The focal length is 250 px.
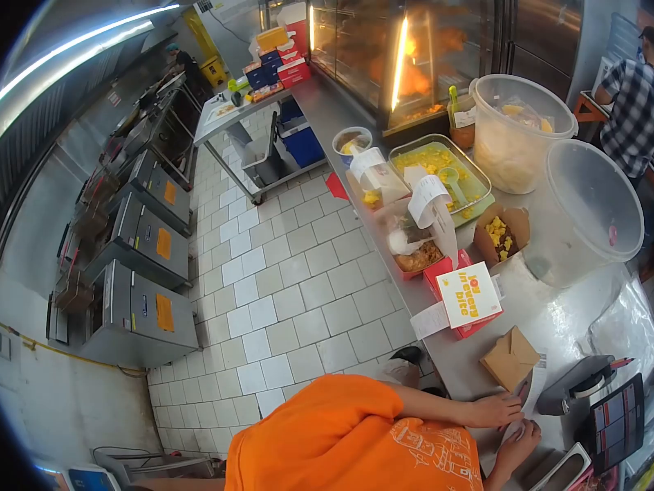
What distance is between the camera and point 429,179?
46.7 cm

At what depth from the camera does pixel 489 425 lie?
0.316 meters

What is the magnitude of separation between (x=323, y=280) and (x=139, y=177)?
4.846ft

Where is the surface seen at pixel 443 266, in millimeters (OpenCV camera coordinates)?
(251, 47, 502)

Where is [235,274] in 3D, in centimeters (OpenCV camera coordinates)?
(-66.6, 20.7, 173.0)

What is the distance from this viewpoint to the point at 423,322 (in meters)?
0.494

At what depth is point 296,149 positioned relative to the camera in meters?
1.710

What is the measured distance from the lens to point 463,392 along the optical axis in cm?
40.6

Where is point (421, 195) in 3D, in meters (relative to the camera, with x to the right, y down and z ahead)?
(0.191, -0.102, 0.481)

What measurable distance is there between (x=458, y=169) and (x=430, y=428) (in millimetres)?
670

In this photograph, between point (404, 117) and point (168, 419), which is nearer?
point (404, 117)

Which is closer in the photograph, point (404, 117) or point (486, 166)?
point (486, 166)

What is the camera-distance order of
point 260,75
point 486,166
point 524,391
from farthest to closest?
point 260,75, point 486,166, point 524,391

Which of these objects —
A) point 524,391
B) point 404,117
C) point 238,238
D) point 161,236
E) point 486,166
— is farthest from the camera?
point 238,238

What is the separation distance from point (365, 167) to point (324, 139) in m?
0.359

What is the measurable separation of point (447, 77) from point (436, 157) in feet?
0.906

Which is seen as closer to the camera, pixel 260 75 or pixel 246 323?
pixel 260 75

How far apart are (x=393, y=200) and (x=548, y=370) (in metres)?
0.585

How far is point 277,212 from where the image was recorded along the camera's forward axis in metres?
1.868

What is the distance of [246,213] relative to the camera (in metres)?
1.966

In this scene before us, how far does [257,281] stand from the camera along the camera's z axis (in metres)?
1.651

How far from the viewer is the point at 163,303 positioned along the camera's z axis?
126.9 centimetres

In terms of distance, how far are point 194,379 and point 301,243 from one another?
1255mm
